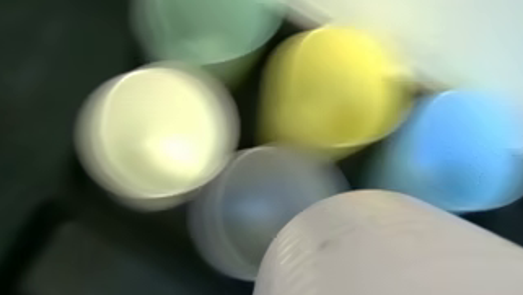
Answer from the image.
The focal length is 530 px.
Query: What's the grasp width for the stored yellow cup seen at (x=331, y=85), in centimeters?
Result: Around 8.7cm, I'd say.
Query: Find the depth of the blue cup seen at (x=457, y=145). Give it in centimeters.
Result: I'd estimate 31.9cm.
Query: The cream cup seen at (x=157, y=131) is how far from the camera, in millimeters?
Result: Maybe 299mm.
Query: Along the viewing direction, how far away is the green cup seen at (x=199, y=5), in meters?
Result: Roughly 0.320m.
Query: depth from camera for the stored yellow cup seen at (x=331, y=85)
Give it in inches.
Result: 12.4in, roughly.
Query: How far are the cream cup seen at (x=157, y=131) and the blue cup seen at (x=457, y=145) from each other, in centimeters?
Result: roughly 18.1cm
